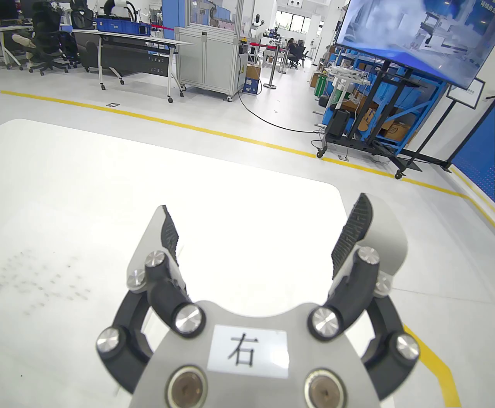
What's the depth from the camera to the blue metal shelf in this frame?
97.1 inches
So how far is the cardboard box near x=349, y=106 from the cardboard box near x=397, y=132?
30.2 inches
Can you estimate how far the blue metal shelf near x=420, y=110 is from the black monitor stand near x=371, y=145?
38.5 inches
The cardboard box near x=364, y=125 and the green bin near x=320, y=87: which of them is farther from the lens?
the green bin
